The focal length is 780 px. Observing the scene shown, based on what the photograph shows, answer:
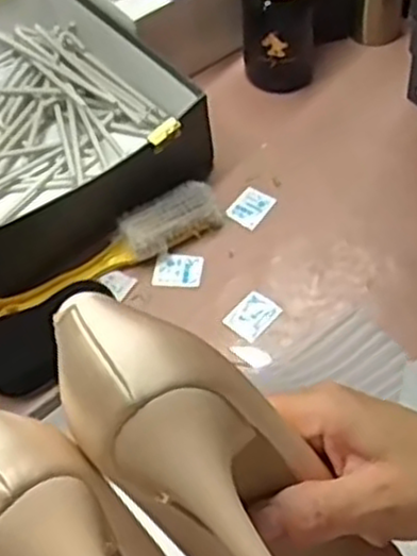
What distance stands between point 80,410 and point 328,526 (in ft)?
0.343

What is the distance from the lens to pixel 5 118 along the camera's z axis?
2.765 feet

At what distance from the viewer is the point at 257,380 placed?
657mm

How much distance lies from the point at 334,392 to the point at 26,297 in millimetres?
456

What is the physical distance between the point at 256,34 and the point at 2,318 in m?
0.391

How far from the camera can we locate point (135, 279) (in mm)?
742

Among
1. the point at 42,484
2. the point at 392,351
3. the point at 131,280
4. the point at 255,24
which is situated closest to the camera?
the point at 42,484

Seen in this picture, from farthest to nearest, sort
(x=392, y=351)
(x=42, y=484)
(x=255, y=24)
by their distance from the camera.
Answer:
(x=255, y=24) > (x=392, y=351) > (x=42, y=484)

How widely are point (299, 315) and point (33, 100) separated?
1.260 ft

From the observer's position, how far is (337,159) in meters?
0.806

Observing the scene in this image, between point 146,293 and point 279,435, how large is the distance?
430 mm

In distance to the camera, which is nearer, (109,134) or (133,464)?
(133,464)

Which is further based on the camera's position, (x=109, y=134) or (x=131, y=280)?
(x=109, y=134)

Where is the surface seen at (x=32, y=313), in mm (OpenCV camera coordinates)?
(-158, 31, 723)

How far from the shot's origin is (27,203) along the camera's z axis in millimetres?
806

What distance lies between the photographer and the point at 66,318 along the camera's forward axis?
0.300m

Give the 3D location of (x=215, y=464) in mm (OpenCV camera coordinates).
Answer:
(3, 63, 270)

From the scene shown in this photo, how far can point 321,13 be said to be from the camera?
2.835 feet

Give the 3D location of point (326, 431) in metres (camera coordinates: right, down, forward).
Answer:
(0.050, 0.064, 0.328)

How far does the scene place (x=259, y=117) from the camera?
846 millimetres

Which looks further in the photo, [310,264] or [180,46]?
[180,46]

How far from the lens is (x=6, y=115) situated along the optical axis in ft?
2.773

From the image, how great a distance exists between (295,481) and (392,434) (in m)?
0.046
